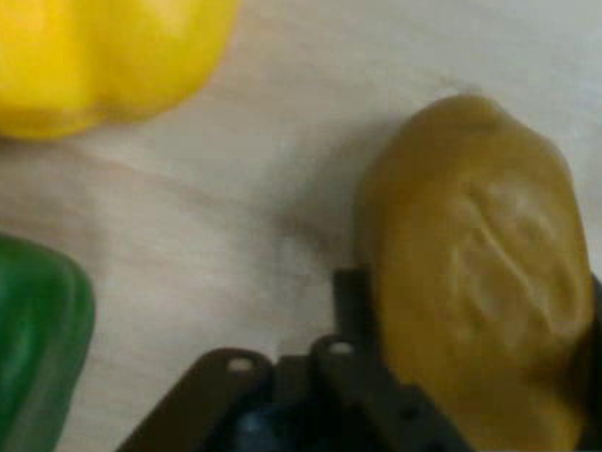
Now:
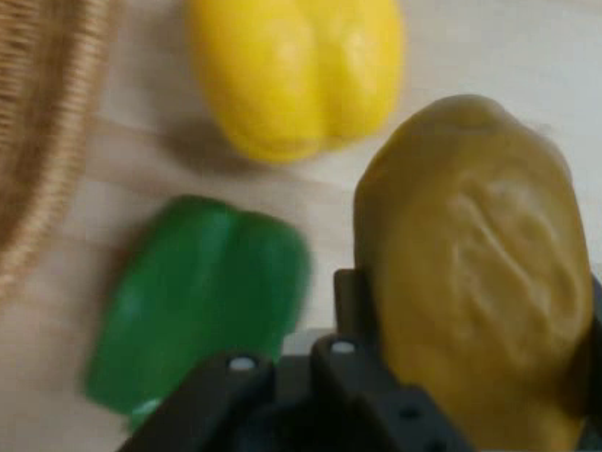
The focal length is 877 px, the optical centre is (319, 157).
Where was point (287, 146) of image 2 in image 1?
[29, 118]
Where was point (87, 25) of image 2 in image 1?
out of view
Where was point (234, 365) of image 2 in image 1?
on the gripper
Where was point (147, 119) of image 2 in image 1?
out of view
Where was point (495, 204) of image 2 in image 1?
moved
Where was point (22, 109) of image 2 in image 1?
out of view
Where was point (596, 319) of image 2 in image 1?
on the gripper
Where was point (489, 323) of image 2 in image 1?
moved
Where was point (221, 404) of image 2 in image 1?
on the gripper
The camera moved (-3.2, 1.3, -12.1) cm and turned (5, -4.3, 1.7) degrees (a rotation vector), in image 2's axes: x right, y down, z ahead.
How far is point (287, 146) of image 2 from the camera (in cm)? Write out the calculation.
Match in image 1: (29, 118)
Lens distortion: small
Corrected for the turn = (29, 118) rotated by (-5, 4.3, -1.7) degrees = (100, 202)
Shift in x = 100 - 287 = -187 px
Pixels from centre = 100 - 319 = -219 px
Depth = (focal length × move right - pixels from centre × move ahead) / shift = (877 × (-3.2) - (-219) × (-12.1)) / (-187) = (-2806.4 - 2649.9) / (-187) = -5456.3 / (-187) = 29.2 cm
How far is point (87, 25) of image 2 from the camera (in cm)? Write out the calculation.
Match in image 1: out of view, so can't triangulate
Estimated depth ≈ 27.1 cm
